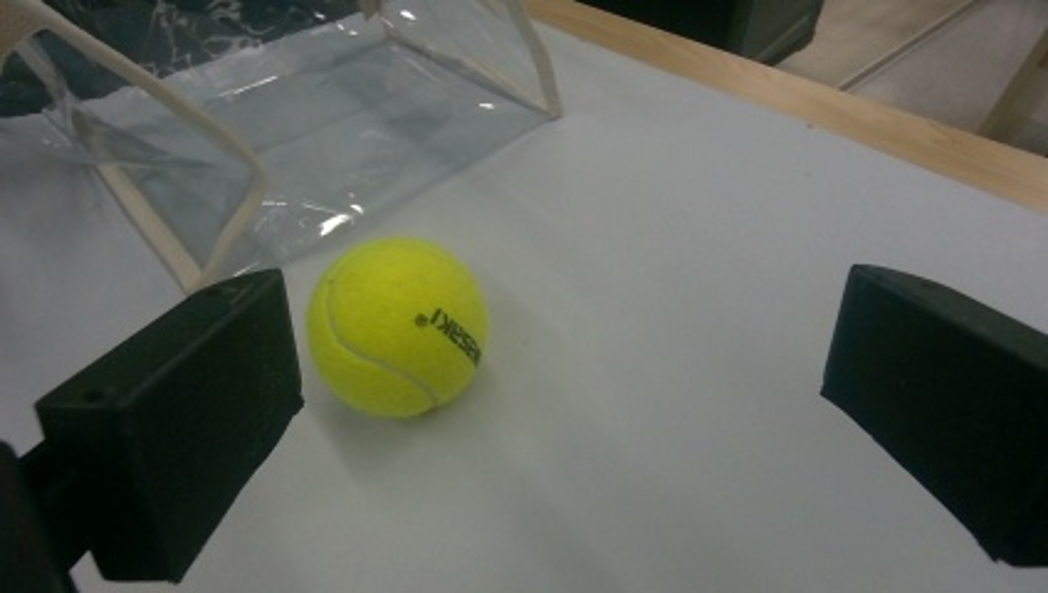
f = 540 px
the tennis ball is the destination; in depth from the camera, the bag at (260, 117) goes closer
the way the bag at (260, 117) has to move sideways to be horizontally centred in the shot: right.
Looking at the image, the tennis ball is positioned relative to the bag at (260, 117) in this vertical direction: down.
